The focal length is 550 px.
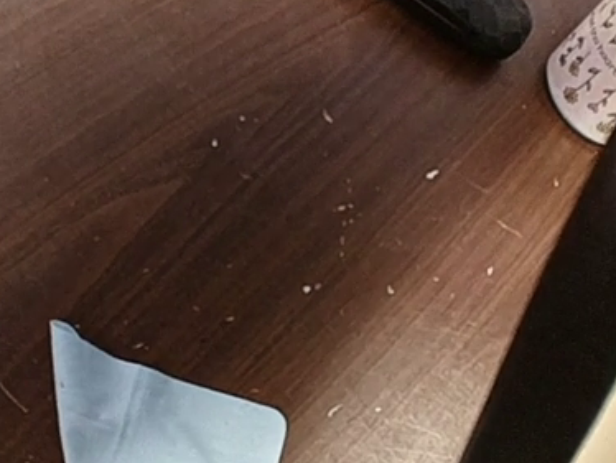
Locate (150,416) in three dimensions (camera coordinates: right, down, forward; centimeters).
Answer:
(-7.0, 8.2, 23.0)

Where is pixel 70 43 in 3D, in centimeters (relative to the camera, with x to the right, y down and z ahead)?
(-13.6, -10.8, 28.7)

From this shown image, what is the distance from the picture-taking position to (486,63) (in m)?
0.361

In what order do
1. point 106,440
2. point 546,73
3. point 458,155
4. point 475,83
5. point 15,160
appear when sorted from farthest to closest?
point 546,73 → point 475,83 → point 458,155 → point 15,160 → point 106,440

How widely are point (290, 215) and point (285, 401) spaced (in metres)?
0.093

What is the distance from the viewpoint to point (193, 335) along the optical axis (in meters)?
0.250

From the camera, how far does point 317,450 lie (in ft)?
0.805

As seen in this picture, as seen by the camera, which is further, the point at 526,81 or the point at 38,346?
the point at 526,81

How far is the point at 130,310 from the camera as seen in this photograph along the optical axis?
0.247m

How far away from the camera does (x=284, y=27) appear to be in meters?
0.326

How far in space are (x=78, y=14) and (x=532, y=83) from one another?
308 mm

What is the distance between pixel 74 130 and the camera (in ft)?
0.885

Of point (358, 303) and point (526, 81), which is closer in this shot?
point (358, 303)

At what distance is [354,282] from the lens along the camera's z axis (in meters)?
0.280

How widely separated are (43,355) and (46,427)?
33 mm

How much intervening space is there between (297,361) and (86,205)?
5.04 inches

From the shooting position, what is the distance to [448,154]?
323 mm

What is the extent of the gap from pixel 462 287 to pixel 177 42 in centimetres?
21.3

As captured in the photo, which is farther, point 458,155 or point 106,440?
point 458,155

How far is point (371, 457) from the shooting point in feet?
0.820

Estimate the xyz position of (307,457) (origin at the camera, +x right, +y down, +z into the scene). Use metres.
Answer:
(0.000, 0.105, 0.243)

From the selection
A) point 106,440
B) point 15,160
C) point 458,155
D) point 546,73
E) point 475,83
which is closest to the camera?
point 106,440

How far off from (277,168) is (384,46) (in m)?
0.119
